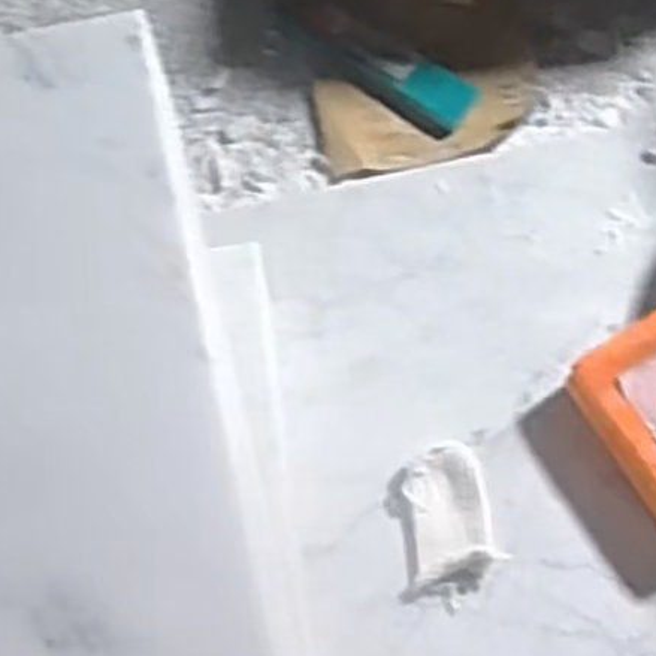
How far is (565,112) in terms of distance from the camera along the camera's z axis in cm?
55.2

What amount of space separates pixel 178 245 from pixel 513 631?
0.208 meters

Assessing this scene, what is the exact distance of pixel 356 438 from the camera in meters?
0.483

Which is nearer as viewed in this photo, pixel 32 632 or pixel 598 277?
pixel 32 632

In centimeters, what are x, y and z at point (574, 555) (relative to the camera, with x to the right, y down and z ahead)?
(10.4, 9.6, 46.0)

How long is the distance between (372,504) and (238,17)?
26.9cm

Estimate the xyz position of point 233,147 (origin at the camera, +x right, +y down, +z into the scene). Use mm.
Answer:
(-46, -89, 554)

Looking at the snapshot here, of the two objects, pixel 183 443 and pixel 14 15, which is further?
pixel 14 15

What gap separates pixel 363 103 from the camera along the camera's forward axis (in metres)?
0.552

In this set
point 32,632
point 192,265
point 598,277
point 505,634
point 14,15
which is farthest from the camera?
point 14,15

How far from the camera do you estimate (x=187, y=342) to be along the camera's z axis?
0.378 m

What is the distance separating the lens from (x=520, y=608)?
45.2cm

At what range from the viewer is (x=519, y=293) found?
50.4cm

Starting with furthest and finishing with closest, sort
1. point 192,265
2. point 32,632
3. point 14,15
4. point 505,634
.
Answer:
1. point 14,15
2. point 505,634
3. point 192,265
4. point 32,632

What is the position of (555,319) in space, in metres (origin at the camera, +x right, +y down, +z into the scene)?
(0.103, -0.004, 0.499)

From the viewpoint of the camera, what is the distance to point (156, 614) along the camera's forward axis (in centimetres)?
34.5

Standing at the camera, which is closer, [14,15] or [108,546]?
[108,546]

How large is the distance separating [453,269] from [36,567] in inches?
9.41

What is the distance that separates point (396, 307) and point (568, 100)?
14.7 cm

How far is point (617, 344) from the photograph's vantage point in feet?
1.531

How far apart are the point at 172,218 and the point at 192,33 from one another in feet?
0.719

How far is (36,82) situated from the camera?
0.420 m

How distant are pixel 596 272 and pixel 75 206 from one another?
0.239 metres
